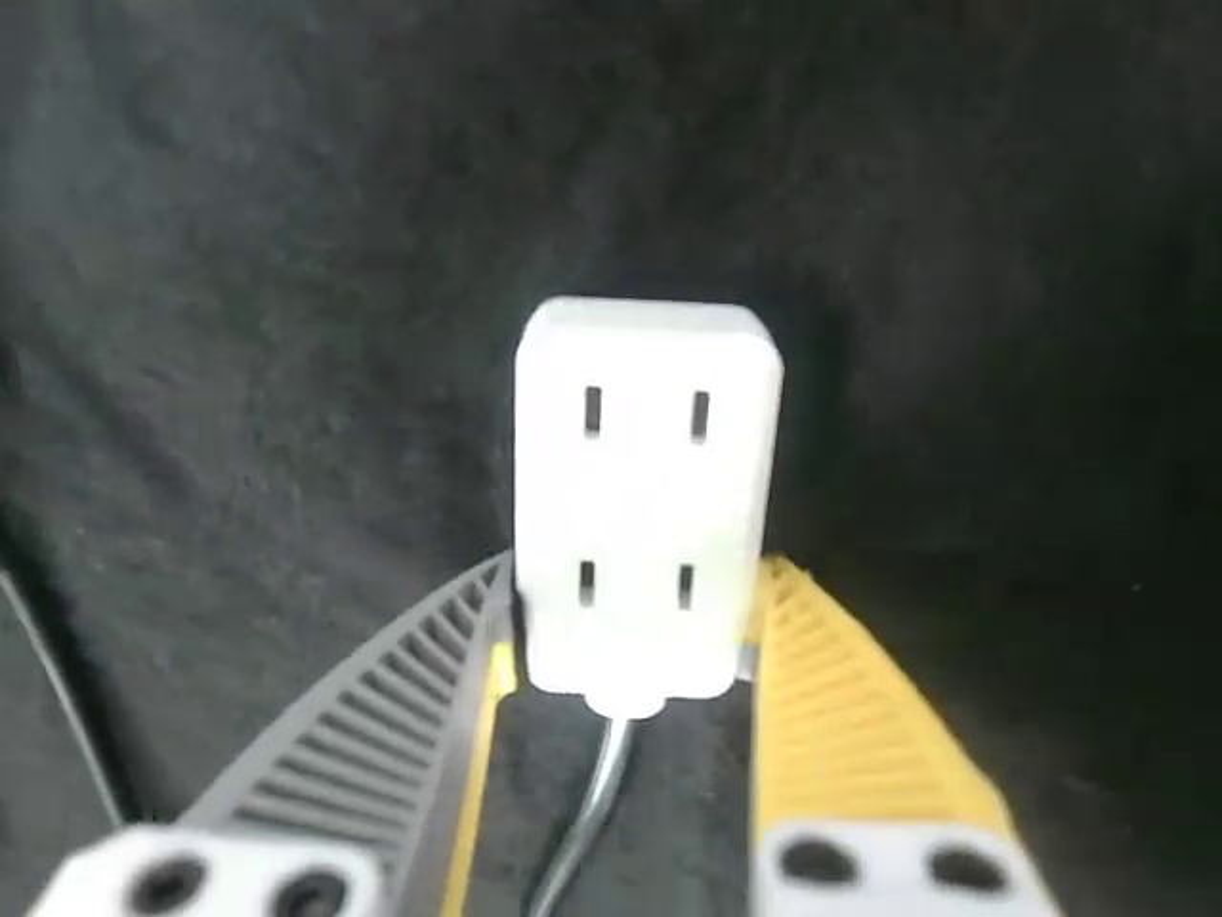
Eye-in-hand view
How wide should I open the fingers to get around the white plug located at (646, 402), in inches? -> 1.4 in
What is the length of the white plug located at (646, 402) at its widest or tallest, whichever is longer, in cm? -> 6.5 cm
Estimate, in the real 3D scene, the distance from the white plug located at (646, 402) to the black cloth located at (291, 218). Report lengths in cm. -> 8.3 cm
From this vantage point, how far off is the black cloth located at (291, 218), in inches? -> 6.2 in
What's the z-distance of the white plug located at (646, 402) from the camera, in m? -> 0.116 m
